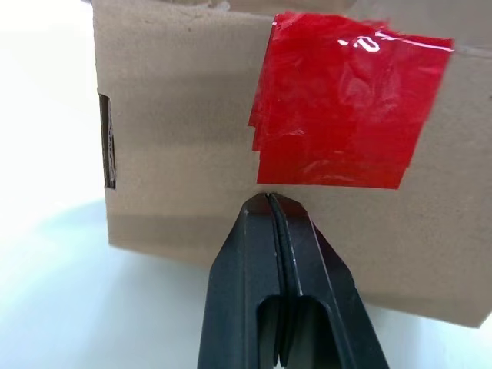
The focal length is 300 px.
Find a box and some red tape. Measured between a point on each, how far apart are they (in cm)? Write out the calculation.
Box: pixel (180, 65), depth ≈ 8.6 cm
Red tape: pixel (347, 90), depth ≈ 7.8 cm
Offset across the image ≈ 4.6 cm
Depth offset = 8.6 - 7.8 = 0.8 cm
Straight-line distance = √(offset across the image² + depth offset²) = √(4.6² + 0.8²) = 4.7 cm
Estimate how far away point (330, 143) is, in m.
0.084
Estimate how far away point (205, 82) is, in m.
0.086
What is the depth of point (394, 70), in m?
0.076
